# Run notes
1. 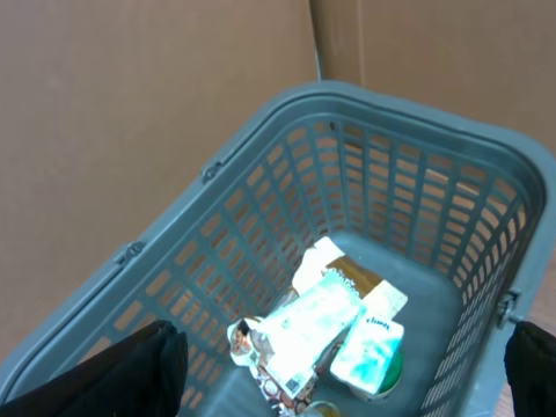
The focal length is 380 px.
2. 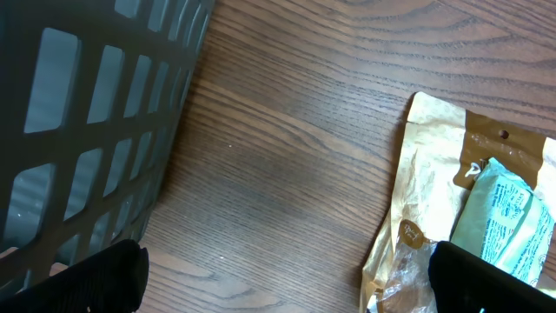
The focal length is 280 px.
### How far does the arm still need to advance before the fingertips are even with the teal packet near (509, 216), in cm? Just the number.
8

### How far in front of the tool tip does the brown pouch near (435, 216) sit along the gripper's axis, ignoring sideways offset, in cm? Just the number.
10

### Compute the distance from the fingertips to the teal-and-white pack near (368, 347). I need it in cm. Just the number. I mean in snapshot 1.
31

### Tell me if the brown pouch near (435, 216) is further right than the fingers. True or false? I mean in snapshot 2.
True.

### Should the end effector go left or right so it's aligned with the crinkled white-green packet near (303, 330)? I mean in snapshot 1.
left

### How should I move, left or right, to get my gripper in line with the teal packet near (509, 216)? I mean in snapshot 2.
right

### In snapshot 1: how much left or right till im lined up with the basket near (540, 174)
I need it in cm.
right by 17

